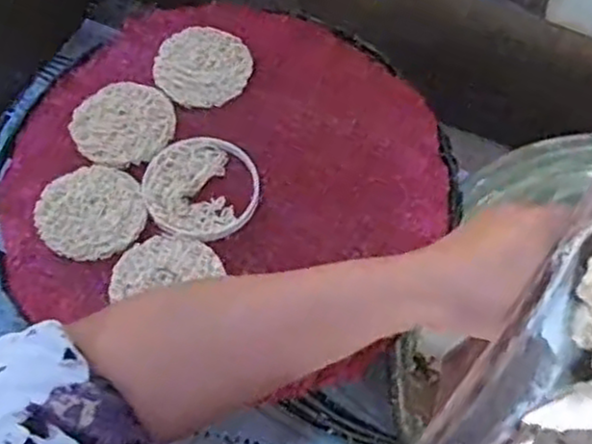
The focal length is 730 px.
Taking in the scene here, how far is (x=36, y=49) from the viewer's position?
880 millimetres

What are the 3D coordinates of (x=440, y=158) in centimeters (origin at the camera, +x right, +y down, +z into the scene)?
(11.3, -5.0, 58.3)

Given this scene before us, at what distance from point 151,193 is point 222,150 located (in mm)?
67

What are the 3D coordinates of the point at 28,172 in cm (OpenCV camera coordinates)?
(-20.7, -3.8, 55.7)

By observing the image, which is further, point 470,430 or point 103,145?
point 103,145

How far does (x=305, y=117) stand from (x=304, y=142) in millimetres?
25

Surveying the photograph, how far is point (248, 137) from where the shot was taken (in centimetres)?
59.5

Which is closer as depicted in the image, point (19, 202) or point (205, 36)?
point (19, 202)

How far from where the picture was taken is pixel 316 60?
0.625m

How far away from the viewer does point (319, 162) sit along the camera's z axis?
1.912ft

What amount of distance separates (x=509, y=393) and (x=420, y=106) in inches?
13.22

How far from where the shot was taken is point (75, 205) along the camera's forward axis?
543 mm

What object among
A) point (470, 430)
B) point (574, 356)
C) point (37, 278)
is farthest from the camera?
point (37, 278)

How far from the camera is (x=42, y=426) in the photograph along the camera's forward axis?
319 mm

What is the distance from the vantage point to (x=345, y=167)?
0.582 m

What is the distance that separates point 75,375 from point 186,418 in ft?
0.202

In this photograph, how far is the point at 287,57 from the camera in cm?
62.8

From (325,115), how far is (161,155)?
0.457 feet

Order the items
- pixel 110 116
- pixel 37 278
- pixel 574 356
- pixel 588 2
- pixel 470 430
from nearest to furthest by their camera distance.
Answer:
pixel 470 430 < pixel 574 356 < pixel 37 278 < pixel 110 116 < pixel 588 2

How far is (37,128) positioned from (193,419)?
1.011 feet

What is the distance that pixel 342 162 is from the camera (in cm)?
58.3

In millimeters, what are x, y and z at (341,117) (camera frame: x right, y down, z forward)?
(37, -86, 601)

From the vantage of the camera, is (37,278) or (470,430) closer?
(470,430)
